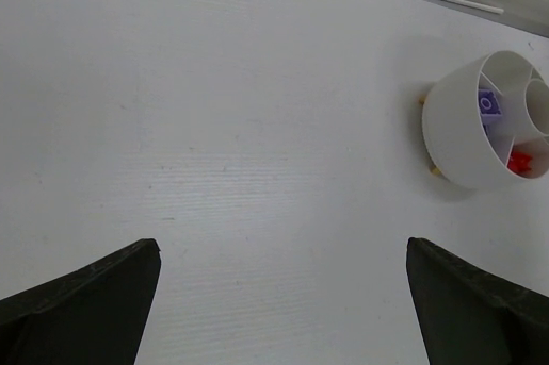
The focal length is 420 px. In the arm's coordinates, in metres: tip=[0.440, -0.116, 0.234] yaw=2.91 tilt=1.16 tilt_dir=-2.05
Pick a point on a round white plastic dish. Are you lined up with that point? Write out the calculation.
Round white plastic dish: pixel (471, 158)
Where the gripper would land if lowered vertically: (156, 271)
Error right in the picture ≈ 0.304 m
Error up in the picture ≈ 0.122 m
Picture right, in the arm's axes = (cos(yaw), sin(yaw)) = (cos(2.91), sin(2.91)) = (-0.973, 0.230)
Picture up, in the arm's axes = (-sin(yaw), cos(yaw)) = (-0.230, -0.973)
Move = error right · picture right + error up · picture up = 0.304 · (-0.973, 0.230) + 0.122 · (-0.230, -0.973) = (-0.324, -0.049) m
New position = tip + move = (0.440, -0.116) + (-0.324, -0.049) = (0.116, -0.165) m
Distance to move = √((-0.324)² + (-0.049)²) = 0.328 m
Lined up (within 0.02 m)? 0.328 ≥ 0.02, so no
